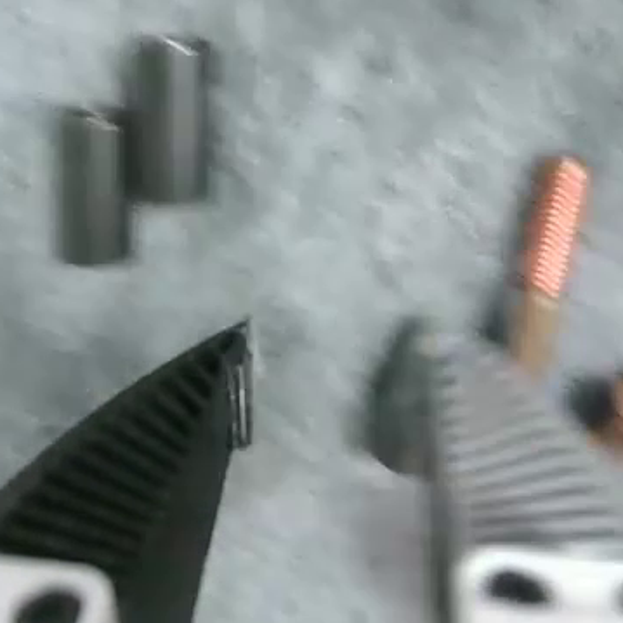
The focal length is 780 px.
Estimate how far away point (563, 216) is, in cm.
16.1
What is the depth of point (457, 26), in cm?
15.9
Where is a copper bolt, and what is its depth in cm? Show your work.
Pixel: (564, 177)
Edge pixels: (523, 259), (570, 269)
Size in pixels = √((570 - 523)² + (269 - 259)²) = 48 px
True size ≈ 1.0 cm
Depth = focal length × true size / size in pixels = 780 × 1.0 / 48 = 16.2 cm
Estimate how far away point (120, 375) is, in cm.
20.3
